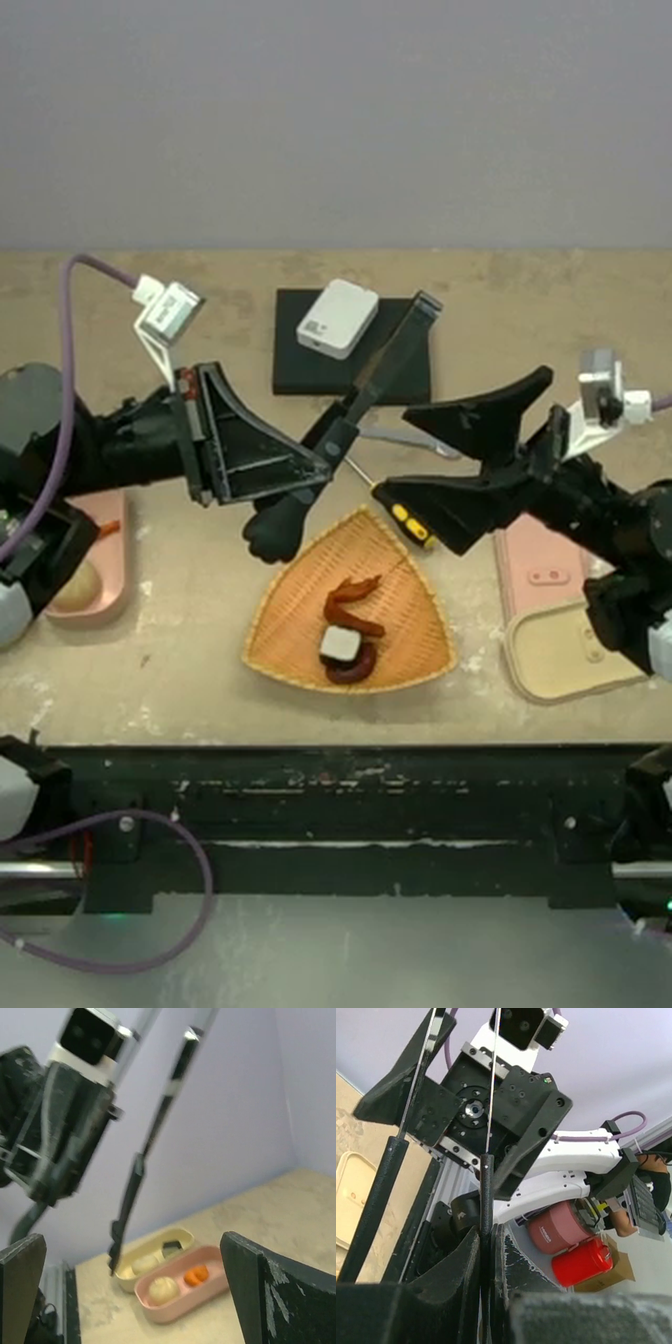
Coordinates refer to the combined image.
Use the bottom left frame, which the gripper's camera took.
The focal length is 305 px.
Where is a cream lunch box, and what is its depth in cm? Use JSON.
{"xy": [153, 1256], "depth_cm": 65.7}
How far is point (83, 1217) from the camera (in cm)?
81.3
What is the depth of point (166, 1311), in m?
0.521
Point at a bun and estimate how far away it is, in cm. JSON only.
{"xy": [162, 1289], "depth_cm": 56.0}
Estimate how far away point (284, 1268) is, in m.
0.084
